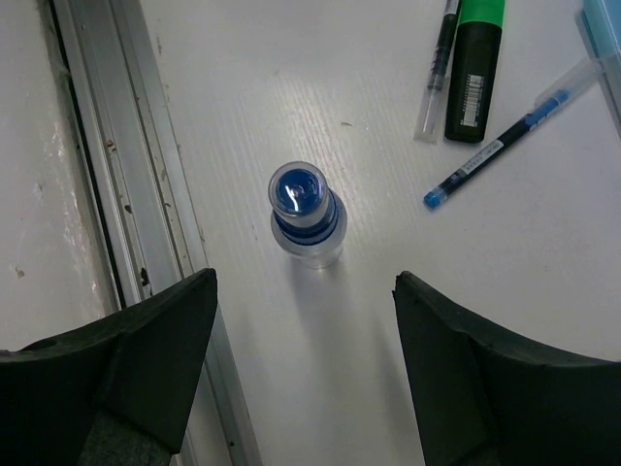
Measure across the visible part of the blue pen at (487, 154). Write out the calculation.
Real span ≈ 15.0 cm
Opposite edges: (426, 206), (602, 60)
Apparent span = √((602 - 426)² + (206 - 60)²) = 229 px
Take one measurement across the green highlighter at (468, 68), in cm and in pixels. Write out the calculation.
Real span ≈ 2.6 cm
Opposite edges: (453, 66), (495, 73)
Apparent span = √((495 - 453)² + (73 - 66)²) = 43 px
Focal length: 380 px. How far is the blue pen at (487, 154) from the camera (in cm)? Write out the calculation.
Depth = focal length × real span / apparent span = 380 × 15.0 / 229 = 24.9 cm
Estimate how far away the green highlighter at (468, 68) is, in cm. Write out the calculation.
Depth = focal length × real span / apparent span = 380 × 2.6 / 43 = 23.0 cm
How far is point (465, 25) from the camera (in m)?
0.237
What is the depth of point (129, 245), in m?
0.242
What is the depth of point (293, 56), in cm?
25.3
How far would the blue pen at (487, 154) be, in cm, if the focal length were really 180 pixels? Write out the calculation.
Depth = focal length × real span / apparent span = 180 × 15.0 / 229 = 11.8 cm
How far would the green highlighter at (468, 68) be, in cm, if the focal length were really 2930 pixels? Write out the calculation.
Depth = focal length × real span / apparent span = 2930 × 2.6 / 43 = 177.2 cm
